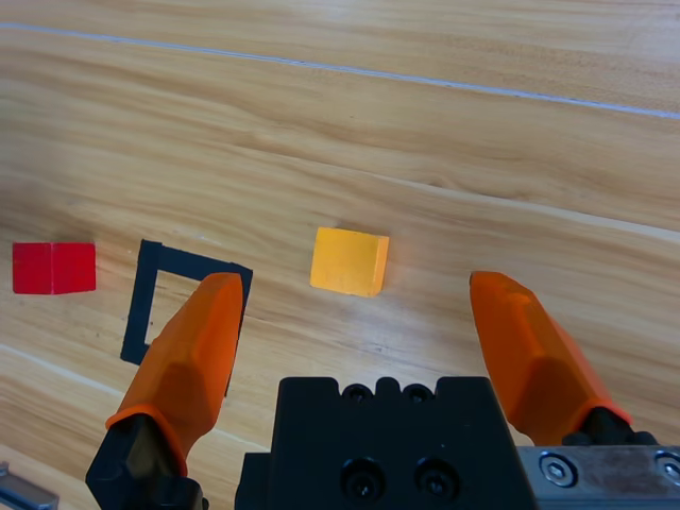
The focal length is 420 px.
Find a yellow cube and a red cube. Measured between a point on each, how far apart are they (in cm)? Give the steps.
Yellow cube: at (351, 259), depth ~ 25.4 cm
Red cube: at (46, 268), depth ~ 31.5 cm
Difference across the image ~ 23.1 cm
Depth difference = 31.5 - 25.4 = 6.1 cm
Total distance = sqrt(difference across the image**2 + depth difference**2) = sqrt(23.1**2 + 6.1**2) = 23.9 cm
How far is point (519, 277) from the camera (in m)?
0.266
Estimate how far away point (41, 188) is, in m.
0.363
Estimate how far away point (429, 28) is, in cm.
27.4
